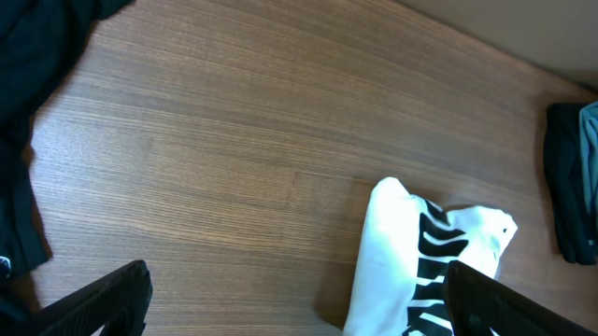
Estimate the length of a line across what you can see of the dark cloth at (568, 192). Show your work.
True span: about 26.9 cm
Edges: (562, 104), (574, 262)
Apparent span = sqrt((574 - 562)^2 + (262 - 104)^2) = 158 px
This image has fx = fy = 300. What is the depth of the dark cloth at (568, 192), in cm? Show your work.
Distance = focal length * true span / apparent span = 300 * 26.9 / 158 = 51.1 cm
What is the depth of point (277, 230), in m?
0.362
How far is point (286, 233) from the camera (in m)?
0.365
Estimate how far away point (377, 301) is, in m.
0.362
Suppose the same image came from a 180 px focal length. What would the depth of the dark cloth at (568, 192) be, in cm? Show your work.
Distance = focal length * true span / apparent span = 180 * 26.9 / 158 = 30.6 cm
